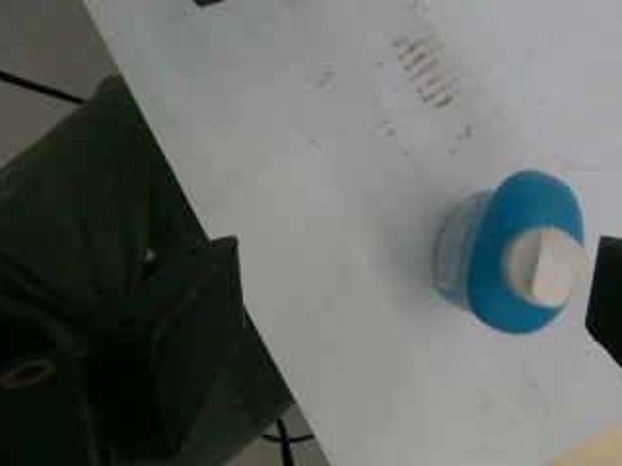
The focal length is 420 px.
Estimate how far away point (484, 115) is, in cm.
36.8
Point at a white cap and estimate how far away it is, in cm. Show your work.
Pixel: (545, 268)
Opposite edges: (506, 245), (576, 282)
Apparent size = √((576 - 506)² + (282 - 245)²) = 79 px
Real size ≈ 3.1 cm
Distance from the camera = focal length · real size / apparent size = 420 · 3.1 / 79 = 16.5 cm
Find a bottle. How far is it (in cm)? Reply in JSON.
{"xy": [512, 255], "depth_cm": 17.7}
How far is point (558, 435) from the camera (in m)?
0.359
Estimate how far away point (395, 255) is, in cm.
36.6
